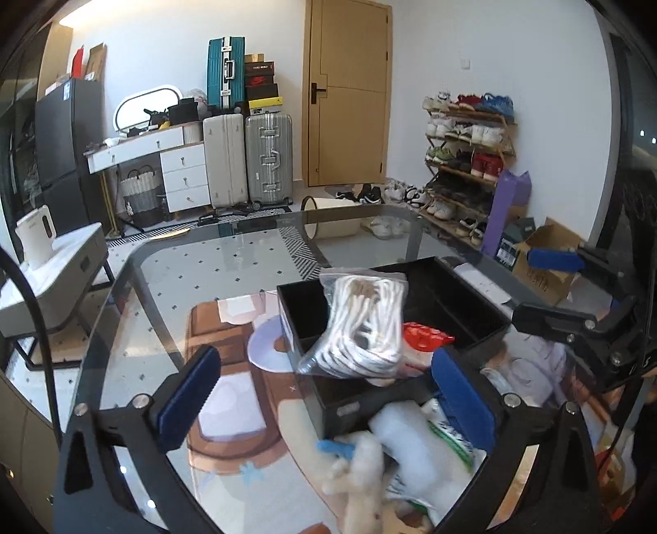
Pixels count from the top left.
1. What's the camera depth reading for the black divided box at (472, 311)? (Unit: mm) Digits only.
212
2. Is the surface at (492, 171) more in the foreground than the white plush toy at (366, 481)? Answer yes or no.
no
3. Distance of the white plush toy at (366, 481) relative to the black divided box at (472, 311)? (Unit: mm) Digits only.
176
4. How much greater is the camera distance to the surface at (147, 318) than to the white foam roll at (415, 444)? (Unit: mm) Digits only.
153
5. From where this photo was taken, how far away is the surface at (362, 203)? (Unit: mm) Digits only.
1865
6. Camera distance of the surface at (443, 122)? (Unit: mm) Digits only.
1369
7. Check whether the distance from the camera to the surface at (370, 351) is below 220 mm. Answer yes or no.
yes
